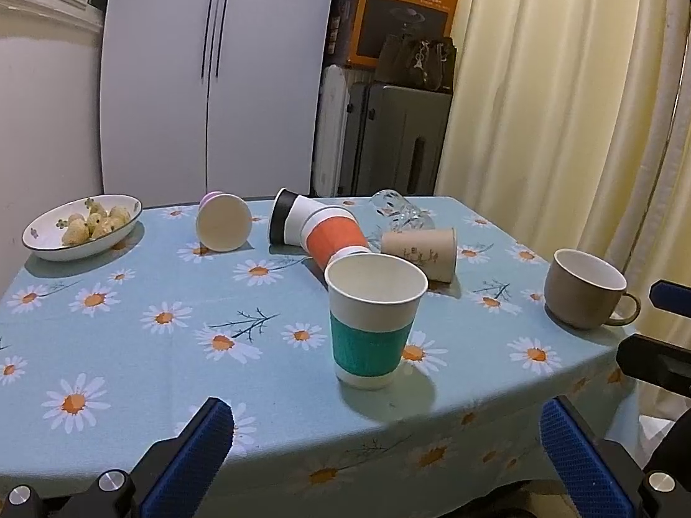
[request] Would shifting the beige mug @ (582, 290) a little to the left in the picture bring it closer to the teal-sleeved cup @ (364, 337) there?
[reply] yes
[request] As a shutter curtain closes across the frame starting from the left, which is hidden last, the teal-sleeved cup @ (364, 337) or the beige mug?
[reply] the beige mug
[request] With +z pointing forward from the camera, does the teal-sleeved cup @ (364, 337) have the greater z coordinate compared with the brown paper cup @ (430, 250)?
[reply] no
